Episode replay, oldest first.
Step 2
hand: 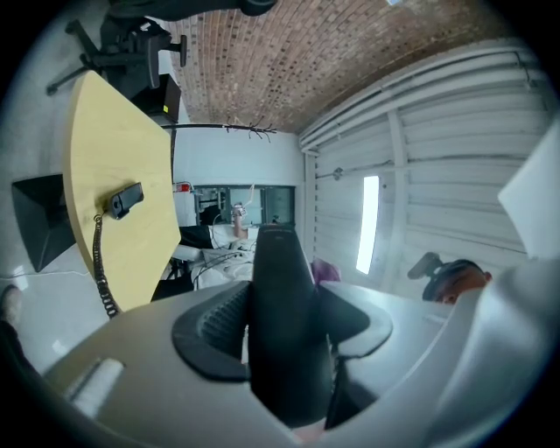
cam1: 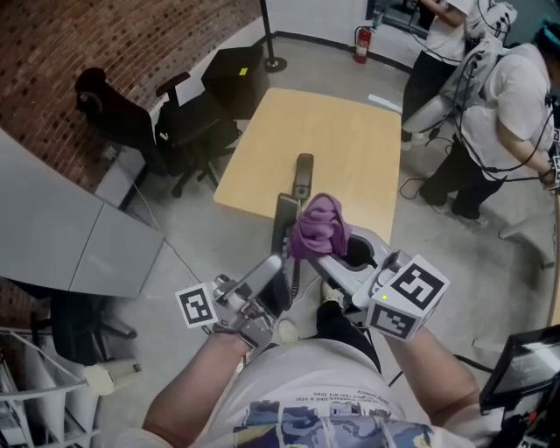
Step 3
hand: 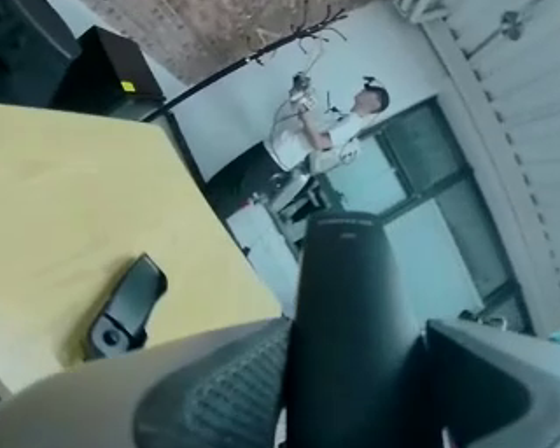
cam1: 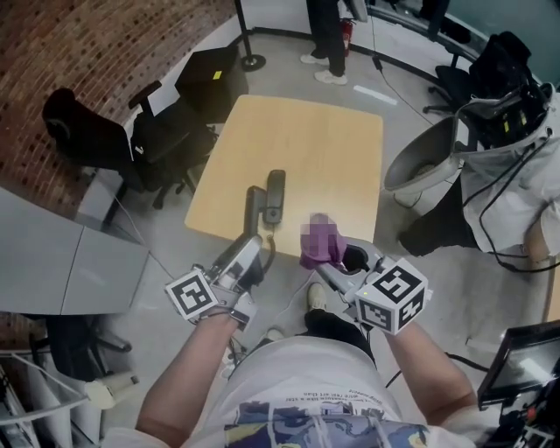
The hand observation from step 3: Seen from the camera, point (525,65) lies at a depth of 1.24 m.
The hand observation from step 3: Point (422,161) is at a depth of 2.48 m.
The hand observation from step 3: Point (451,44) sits 1.87 m from the camera.
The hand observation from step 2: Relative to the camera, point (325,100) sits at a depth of 1.47 m.
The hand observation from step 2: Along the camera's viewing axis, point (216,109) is 1.56 m out.
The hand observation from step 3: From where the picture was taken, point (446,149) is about 2.40 m away.
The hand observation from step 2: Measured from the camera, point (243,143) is 2.30 m away.
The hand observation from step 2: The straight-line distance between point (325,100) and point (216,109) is 1.65 m.
